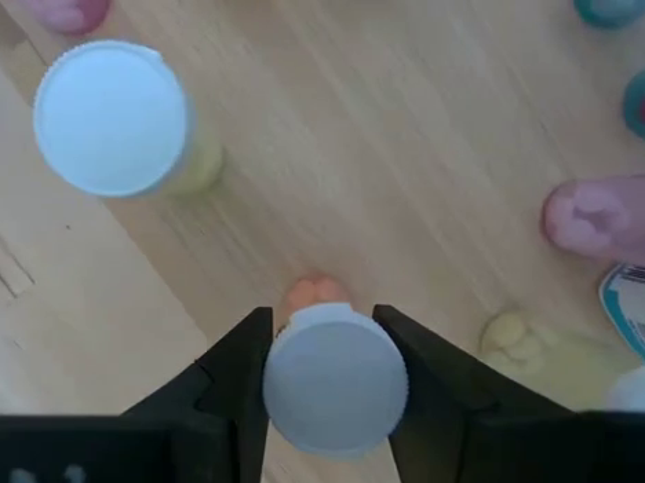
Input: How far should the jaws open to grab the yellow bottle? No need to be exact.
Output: 3 cm
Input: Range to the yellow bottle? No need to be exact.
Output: 8 cm
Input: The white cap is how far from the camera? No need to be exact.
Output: 8 cm
